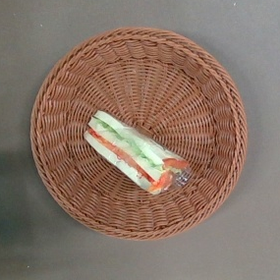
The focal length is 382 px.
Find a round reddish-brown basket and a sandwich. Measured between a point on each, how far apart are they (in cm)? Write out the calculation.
Round reddish-brown basket: pixel (60, 81), depth ≈ 49.7 cm
Sandwich: pixel (135, 153), depth ≈ 47.5 cm
Gap in the image plane ≈ 13.9 cm
Depth gap = 49.7 - 47.5 = 2.2 cm
Distance = √(gap in the image plane² + depth gap²) = √(13.9² + 2.2²) = 14.1 cm
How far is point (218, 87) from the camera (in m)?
0.505
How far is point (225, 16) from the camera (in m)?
0.523
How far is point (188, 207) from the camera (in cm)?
56.6
